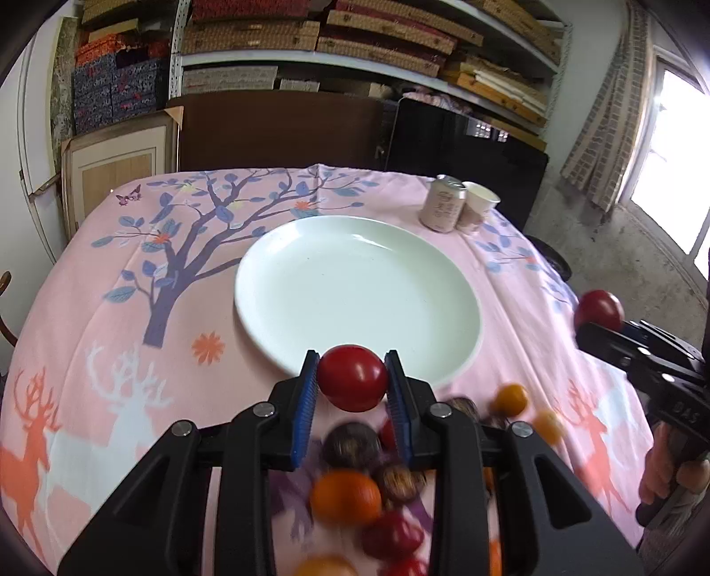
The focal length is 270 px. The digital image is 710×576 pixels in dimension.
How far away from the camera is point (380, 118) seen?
974 mm

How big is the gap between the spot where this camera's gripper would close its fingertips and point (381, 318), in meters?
0.155

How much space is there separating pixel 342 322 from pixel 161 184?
0.455 metres

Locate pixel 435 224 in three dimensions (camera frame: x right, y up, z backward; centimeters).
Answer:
(14.6, 11.7, -44.9)

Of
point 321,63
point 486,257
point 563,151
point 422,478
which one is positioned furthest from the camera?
point 563,151

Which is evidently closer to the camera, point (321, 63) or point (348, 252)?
point (348, 252)

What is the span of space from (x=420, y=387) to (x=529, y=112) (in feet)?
5.359

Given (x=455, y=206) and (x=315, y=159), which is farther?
(x=315, y=159)

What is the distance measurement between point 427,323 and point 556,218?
154.7 centimetres

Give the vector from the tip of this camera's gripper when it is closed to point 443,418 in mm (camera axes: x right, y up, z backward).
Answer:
(28, -3, 57)

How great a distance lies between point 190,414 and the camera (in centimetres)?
17.6

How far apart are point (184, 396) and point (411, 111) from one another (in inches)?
45.12

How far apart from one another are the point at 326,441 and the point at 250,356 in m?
0.101

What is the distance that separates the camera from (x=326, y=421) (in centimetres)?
20.0

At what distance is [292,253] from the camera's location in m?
0.317

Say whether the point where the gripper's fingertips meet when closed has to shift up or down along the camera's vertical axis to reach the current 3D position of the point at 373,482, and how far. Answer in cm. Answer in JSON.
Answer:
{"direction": "down", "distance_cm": 8.8}

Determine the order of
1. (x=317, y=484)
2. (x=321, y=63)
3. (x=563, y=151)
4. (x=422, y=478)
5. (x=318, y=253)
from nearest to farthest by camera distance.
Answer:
(x=317, y=484)
(x=422, y=478)
(x=318, y=253)
(x=321, y=63)
(x=563, y=151)

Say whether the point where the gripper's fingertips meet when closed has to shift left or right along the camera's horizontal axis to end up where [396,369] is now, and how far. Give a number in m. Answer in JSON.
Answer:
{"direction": "right", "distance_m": 0.018}

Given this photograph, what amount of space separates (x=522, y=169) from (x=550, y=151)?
0.309 m

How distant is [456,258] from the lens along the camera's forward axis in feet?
1.329

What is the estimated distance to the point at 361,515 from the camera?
0.406ft

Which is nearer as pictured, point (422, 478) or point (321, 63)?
point (422, 478)

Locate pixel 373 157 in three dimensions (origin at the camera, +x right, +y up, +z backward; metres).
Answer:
(0.099, 0.588, -1.084)

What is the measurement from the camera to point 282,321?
0.254 m

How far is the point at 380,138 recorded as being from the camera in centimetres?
103.6

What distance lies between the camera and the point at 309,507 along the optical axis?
148 millimetres

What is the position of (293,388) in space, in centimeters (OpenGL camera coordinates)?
(-2.1, -3.5, -9.4)
